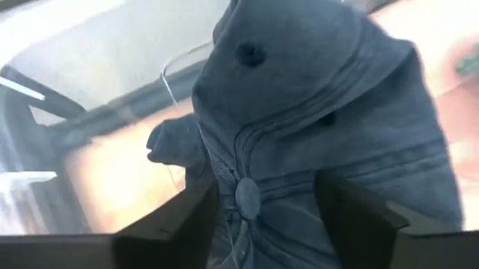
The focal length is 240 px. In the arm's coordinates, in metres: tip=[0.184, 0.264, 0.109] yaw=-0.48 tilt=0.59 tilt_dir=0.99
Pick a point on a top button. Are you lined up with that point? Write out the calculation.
Top button: at (248, 196)
Where the gripper would land: (263, 179)
Offset right in the image ≈ -0.006 m
Offset up in the image ≈ -0.008 m
Image right, in the arm's axes = (cos(yaw), sin(yaw)) = (cos(-0.48), sin(-0.48)) = (0.887, -0.462)
Image up, in the arm's axes = (-sin(yaw), cos(yaw)) = (0.462, 0.887)
Move = offset right * image right + offset up * image up = -0.006 * (0.887, -0.462) + (-0.008) * (0.462, 0.887) = (-0.009, -0.004) m
Goal = tip + move = (0.184, 0.264) + (-0.009, -0.004) = (0.175, 0.260) m
Distance to move = sqrt((-0.009)^2 + (-0.004)^2) = 0.010 m
Lined up (within 0.02 m)? 0.010 < 0.02, so yes
